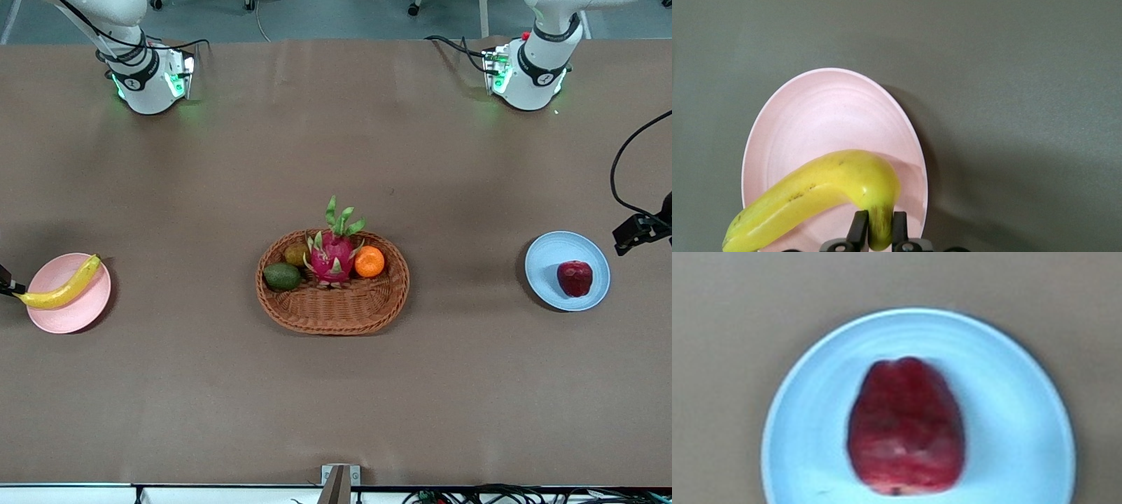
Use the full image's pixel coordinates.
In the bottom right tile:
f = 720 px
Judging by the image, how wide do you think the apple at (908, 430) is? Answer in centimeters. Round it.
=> 7 cm.
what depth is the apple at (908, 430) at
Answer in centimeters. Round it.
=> 41 cm.
